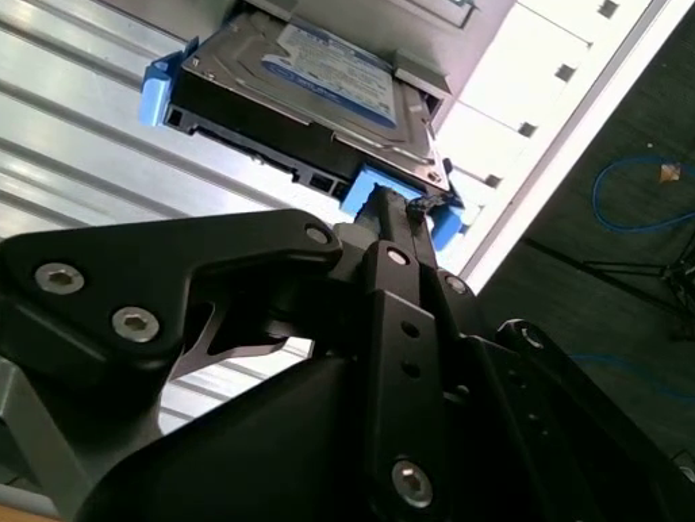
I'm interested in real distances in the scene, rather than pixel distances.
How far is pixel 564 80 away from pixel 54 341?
325mm

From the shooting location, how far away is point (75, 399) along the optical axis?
72 mm

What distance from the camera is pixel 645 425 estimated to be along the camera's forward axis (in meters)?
1.611

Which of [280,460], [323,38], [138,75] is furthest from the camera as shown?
[138,75]

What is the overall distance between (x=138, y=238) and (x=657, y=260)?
146.4 cm

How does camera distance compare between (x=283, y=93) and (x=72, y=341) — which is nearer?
(x=72, y=341)

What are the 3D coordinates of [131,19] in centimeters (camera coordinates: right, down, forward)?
(-12.5, -14.1, 30.8)

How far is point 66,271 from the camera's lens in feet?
0.248

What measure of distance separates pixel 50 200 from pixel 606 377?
1.526 meters

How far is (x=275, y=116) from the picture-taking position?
0.179 metres

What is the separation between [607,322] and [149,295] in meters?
1.517

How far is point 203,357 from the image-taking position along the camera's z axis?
99 millimetres

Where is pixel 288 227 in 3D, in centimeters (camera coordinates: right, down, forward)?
(-1.2, -0.7, 11.2)

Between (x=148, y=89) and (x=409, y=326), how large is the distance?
0.119m

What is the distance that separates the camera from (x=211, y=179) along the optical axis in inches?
14.25

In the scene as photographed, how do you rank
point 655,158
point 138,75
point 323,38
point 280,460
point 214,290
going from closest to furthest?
point 280,460, point 214,290, point 323,38, point 138,75, point 655,158

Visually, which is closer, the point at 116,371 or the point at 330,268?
the point at 116,371

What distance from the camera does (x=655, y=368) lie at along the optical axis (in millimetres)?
1486

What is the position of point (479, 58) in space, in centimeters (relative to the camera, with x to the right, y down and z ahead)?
(7.6, -11.7, 30.6)

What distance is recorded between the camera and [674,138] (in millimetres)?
1144

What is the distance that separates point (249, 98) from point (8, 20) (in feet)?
0.759

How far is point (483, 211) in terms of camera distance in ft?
1.208

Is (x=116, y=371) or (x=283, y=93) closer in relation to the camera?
(x=116, y=371)
